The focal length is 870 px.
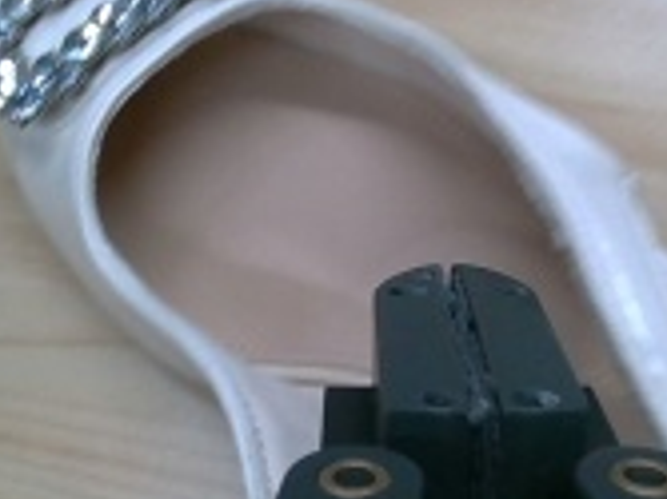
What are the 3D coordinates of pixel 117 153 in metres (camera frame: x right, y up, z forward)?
(-0.047, 0.021, 0.193)

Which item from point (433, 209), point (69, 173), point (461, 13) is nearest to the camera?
point (69, 173)

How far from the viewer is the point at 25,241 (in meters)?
0.194

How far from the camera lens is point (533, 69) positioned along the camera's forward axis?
0.195 m

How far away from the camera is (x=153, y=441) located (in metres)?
0.169

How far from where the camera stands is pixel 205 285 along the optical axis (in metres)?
0.182

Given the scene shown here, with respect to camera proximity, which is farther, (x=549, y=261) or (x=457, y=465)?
(x=549, y=261)

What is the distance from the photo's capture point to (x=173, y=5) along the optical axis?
0.160 meters

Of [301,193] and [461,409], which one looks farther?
[301,193]

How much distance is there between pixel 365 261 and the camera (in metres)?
0.179

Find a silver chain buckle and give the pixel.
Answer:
(97, 5)

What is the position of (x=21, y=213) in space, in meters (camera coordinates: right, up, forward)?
(-0.069, 0.008, 0.198)

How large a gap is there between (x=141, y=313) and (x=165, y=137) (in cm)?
4.6

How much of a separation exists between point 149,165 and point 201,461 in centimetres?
6.6

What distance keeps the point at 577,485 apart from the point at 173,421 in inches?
4.37

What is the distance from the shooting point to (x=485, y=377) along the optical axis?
89 millimetres

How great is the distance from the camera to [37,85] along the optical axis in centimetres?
15.6
